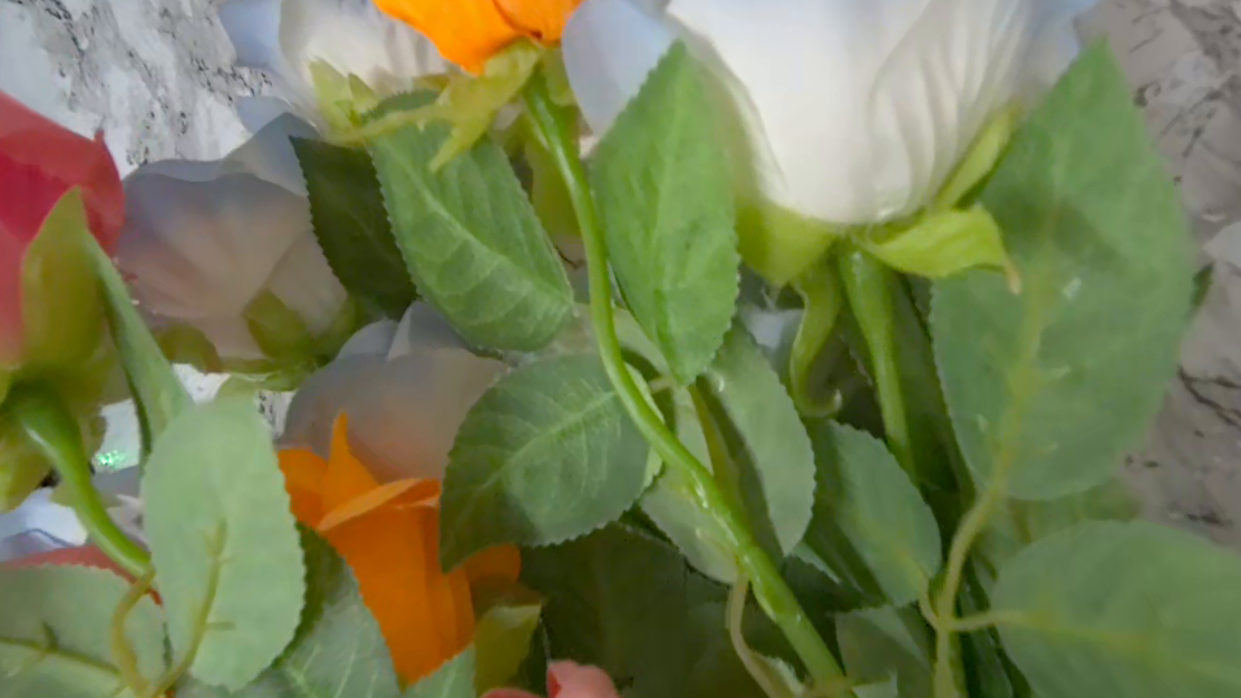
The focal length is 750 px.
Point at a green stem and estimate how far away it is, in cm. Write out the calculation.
Position in the image: (45, 419)
Endpoints: (23, 385), (140, 576)
Size in the image = √((140 - 23)² + (576 - 385)²) = 224 px
Physical size ≈ 4.1 cm
Distance from the camera = focal length × physical size / size in the image = 750 × 4.1 / 224 = 13.7 cm
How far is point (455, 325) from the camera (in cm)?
14.8
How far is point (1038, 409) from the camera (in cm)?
11.3
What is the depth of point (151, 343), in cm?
13.7
